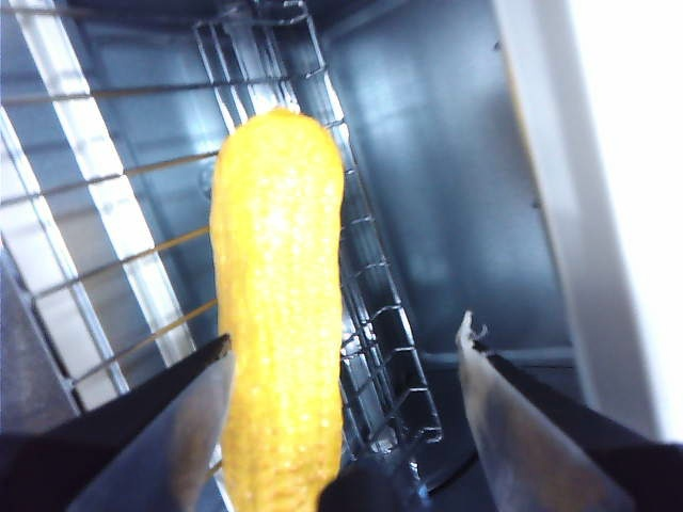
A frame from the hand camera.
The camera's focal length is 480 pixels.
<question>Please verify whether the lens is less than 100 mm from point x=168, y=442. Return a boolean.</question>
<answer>True</answer>
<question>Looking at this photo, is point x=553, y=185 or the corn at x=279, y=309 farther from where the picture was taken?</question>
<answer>corn at x=279, y=309</answer>
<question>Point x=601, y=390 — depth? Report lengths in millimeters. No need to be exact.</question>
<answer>117</answer>
